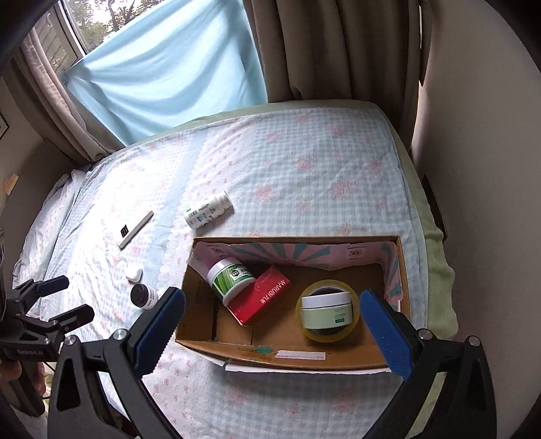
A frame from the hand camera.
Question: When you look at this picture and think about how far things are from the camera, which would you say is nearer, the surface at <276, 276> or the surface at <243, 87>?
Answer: The surface at <276, 276>.

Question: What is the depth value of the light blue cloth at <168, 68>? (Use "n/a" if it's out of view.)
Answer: About 0.673 metres.

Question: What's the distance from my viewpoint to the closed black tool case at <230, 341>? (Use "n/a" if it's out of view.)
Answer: n/a

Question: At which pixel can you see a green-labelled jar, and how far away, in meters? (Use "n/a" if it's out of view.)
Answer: <230, 275>, 0.312 metres

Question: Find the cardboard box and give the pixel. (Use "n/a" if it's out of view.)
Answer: <298, 359>

